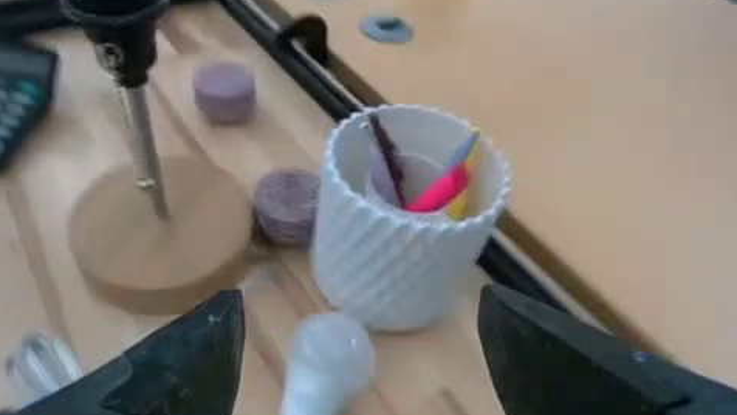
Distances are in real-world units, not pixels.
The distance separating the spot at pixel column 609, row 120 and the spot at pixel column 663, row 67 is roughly 0.187 m.
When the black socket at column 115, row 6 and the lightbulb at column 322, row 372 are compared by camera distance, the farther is the lightbulb.
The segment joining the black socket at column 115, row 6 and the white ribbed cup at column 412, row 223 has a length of 0.191 m.
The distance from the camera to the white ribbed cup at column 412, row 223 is 0.292 m.
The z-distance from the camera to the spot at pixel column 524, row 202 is 0.502 m.
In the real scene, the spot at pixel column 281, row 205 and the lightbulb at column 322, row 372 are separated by 0.142 m, point to point.
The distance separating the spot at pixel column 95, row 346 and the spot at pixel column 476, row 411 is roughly 0.267 m.
